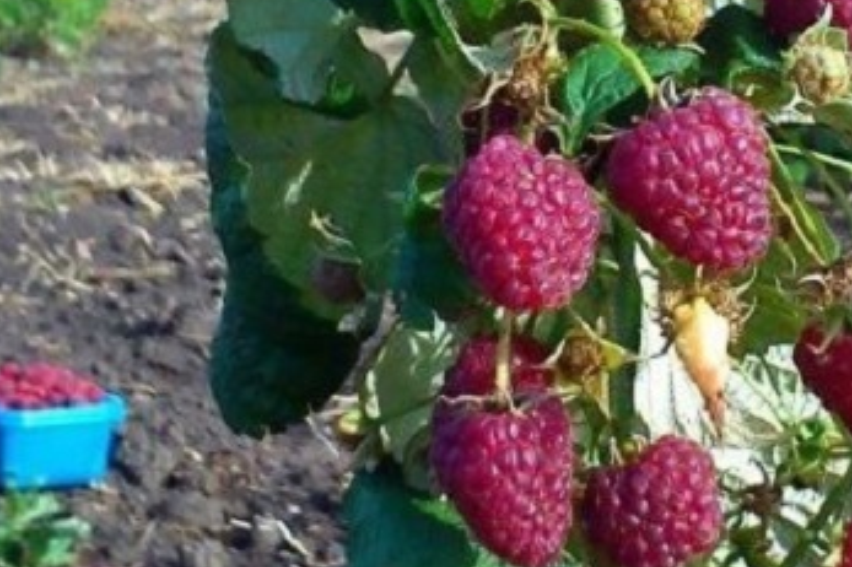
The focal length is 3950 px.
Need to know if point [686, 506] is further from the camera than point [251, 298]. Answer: No.
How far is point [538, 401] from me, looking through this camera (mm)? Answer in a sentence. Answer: Point [538, 401] lies at roughly 568 millimeters from the camera.
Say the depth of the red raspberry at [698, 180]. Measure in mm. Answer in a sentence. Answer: The red raspberry at [698, 180] lies at roughly 552 millimeters from the camera.
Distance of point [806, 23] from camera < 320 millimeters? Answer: No.
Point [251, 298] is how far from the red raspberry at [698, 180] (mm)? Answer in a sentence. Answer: Taking depth into account, the red raspberry at [698, 180] and point [251, 298] are 139 millimeters apart.
